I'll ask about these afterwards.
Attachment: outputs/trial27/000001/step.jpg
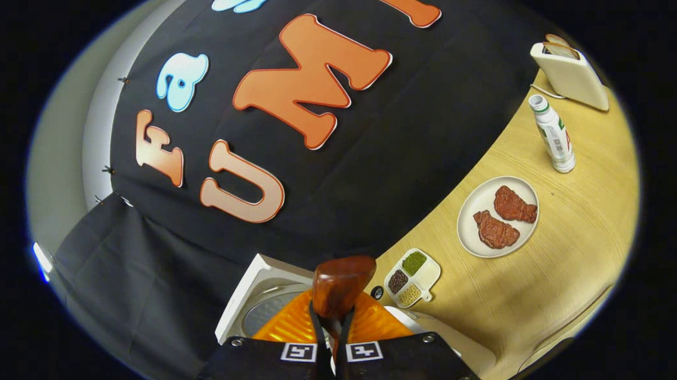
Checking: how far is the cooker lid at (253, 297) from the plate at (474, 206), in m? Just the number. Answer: 0.509
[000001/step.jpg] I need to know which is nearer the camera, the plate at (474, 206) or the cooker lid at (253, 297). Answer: cooker lid
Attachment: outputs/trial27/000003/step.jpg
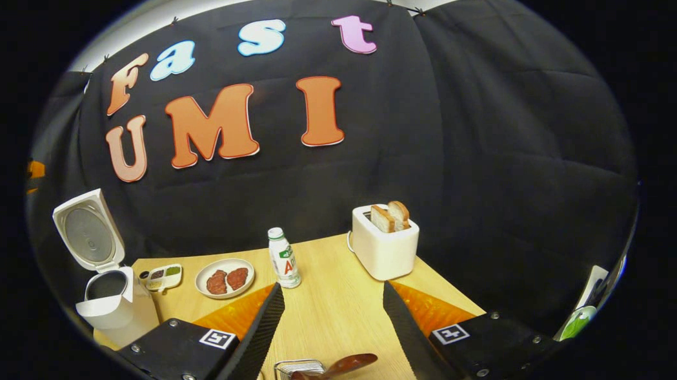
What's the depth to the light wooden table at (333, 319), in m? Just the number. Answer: 0.352
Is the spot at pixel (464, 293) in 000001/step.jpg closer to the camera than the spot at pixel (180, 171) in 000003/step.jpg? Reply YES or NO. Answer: YES
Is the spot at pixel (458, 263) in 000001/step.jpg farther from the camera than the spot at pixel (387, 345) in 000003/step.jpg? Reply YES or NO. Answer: YES
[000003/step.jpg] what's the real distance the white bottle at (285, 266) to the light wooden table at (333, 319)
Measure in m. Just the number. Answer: 0.181
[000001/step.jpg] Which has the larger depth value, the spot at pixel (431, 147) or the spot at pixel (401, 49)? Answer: spot at pixel (431, 147)
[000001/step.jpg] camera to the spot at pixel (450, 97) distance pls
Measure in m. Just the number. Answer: 0.482
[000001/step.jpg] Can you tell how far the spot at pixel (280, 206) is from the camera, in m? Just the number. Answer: 0.670
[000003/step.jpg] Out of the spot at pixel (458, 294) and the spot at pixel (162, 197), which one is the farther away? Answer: spot at pixel (162, 197)
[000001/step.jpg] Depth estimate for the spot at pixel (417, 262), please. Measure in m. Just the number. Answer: 0.495
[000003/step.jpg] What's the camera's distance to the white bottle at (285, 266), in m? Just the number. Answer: 0.440
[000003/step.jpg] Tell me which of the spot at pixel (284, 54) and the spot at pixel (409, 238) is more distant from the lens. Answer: spot at pixel (284, 54)
